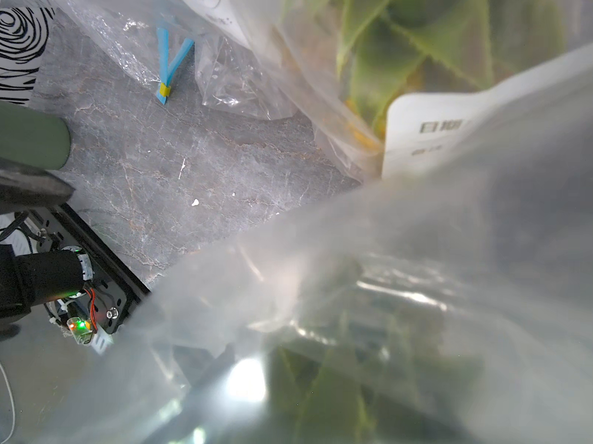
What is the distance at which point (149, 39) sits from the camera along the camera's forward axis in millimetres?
293

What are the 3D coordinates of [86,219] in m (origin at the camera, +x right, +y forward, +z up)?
(-0.312, 0.393, 0.003)

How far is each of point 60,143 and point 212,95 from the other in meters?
0.283

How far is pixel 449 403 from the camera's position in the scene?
8.31 inches

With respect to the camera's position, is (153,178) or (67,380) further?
(67,380)

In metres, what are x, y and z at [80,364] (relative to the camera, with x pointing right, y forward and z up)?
(-0.331, 0.406, -0.205)

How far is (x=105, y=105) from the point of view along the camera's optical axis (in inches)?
14.48

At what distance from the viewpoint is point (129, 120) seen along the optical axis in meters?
0.351

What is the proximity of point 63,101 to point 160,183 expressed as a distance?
228 mm

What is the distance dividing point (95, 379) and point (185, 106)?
0.398 meters

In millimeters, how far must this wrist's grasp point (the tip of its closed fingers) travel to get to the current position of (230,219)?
224

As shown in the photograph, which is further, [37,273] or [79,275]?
[79,275]

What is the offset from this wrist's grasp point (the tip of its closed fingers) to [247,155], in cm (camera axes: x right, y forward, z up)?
(-6.1, 18.9, 12.1)

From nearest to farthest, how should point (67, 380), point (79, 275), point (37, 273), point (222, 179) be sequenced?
point (222, 179) < point (37, 273) < point (79, 275) < point (67, 380)

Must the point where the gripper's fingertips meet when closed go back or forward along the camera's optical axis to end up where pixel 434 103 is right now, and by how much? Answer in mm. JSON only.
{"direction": "back", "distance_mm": 35}

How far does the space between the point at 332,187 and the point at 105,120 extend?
0.342 meters

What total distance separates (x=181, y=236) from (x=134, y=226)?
0.082m

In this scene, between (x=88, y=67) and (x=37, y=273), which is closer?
(x=37, y=273)

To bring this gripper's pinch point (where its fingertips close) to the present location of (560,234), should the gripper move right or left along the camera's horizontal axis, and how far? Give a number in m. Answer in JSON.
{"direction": "right", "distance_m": 0.202}

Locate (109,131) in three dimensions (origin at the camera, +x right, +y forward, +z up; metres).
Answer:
(-0.260, 0.366, 0.119)

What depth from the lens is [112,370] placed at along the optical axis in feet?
1.244

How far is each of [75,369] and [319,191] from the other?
0.467 metres

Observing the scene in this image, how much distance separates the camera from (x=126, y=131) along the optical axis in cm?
35.3

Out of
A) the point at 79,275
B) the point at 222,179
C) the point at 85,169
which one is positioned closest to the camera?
the point at 222,179

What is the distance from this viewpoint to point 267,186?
276 millimetres

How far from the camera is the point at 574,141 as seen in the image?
176 mm

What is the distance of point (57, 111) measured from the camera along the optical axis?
0.408m
